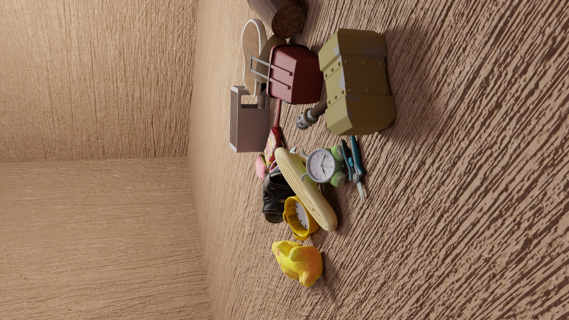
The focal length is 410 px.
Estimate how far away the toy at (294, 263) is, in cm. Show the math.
Edges: (276, 260), (322, 260)
Actual span parallel to the image plane ≈ 12.8 cm
Apparent span = 322 − 276 = 46 px
Distance from the camera = focal length × actual span ÷ apparent span = 410 × 12.8 ÷ 46 = 114.1 cm
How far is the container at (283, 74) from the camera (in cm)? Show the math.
Edges: (251, 72), (321, 72)
Actual span parallel to the image plane ≈ 18.8 cm
Apparent span = 321 − 251 = 70 px
Distance from the camera = focal length × actual span ÷ apparent span = 410 × 18.8 ÷ 70 = 110.1 cm
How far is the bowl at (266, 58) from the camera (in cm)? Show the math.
Edges: (282, 38), (258, 81)
Actual span parallel to the image plane ≈ 14.5 cm
Apparent span = √((282 − 258)² + (81 − 38)²) = 49 px
Distance from the camera = focal length × actual span ÷ apparent span = 410 × 14.5 ÷ 49 = 121.3 cm
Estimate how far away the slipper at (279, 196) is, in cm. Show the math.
Edges: (278, 169), (277, 223)
Actual span parallel to the image plane ≈ 15.8 cm
Apparent span = √((278 − 277)² + (223 − 169)²) = 54 px
Distance from the camera = focal length × actual span ÷ apparent span = 410 × 15.8 ÷ 54 = 120.0 cm
